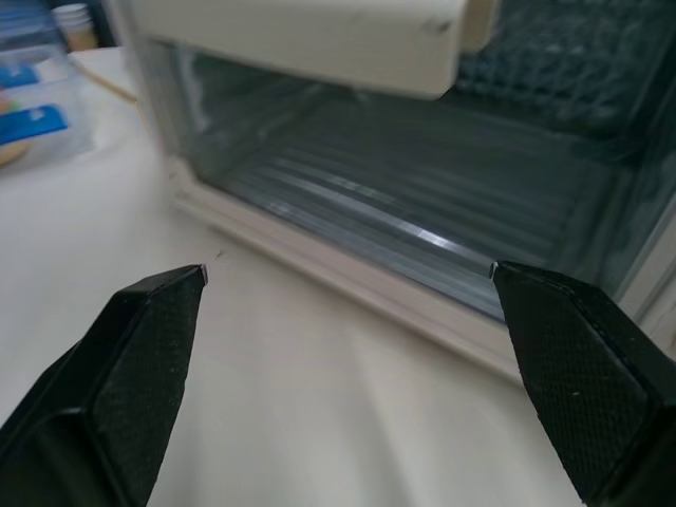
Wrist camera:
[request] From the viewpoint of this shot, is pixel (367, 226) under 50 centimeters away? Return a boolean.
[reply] True
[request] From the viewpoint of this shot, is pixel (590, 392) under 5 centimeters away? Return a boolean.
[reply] False
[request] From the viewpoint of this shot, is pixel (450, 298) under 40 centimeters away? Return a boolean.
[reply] True
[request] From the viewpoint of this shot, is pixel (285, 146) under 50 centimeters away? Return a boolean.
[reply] True
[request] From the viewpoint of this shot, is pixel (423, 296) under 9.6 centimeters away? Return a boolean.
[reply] False
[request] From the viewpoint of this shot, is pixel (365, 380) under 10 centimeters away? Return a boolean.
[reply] False
